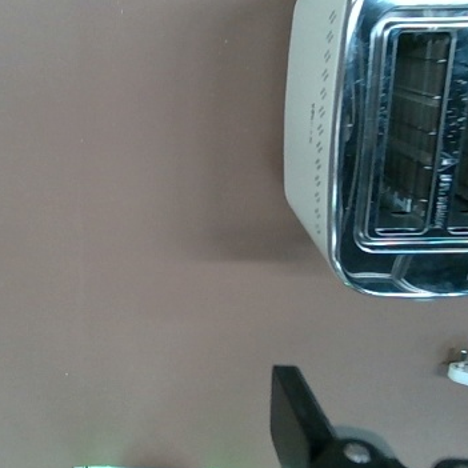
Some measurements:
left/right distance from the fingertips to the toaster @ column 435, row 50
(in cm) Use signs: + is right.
+20.3

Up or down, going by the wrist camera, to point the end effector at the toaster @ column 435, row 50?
up

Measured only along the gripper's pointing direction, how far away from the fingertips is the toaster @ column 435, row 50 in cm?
20.2

